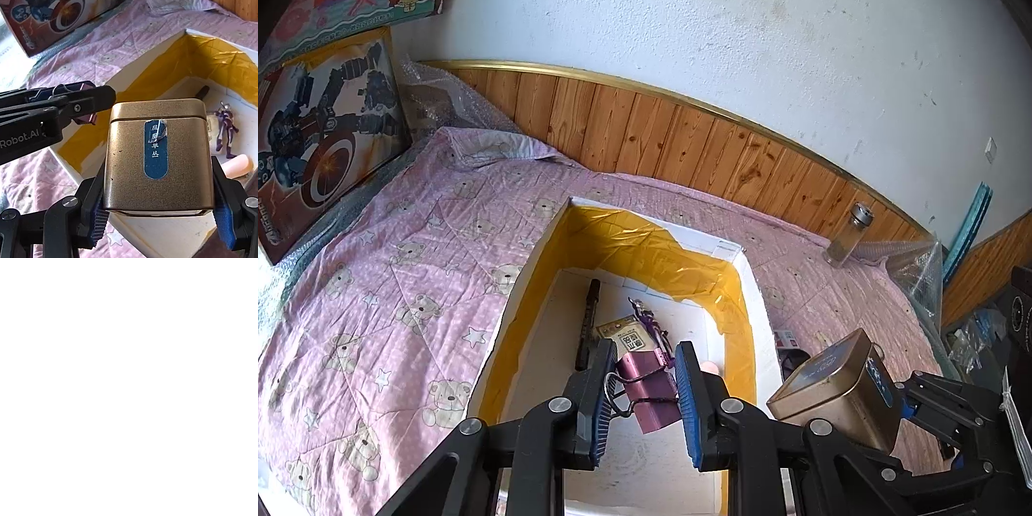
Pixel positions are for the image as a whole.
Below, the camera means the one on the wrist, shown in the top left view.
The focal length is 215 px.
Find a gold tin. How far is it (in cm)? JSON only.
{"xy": [158, 156], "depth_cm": 8.6}
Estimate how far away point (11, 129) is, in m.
0.077
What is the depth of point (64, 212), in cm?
6.8
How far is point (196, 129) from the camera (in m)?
0.091
